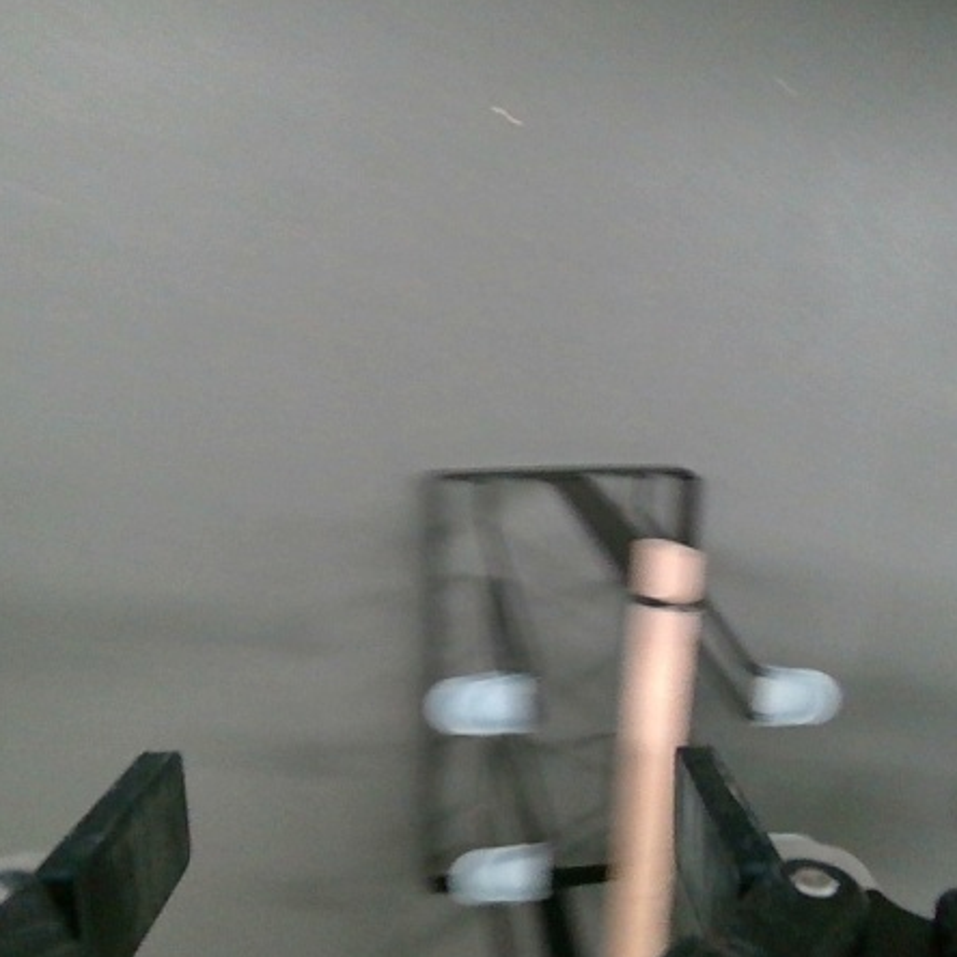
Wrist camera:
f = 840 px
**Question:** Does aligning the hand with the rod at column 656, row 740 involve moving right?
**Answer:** yep

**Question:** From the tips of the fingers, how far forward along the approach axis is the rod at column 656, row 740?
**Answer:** 7.7 centimeters more.

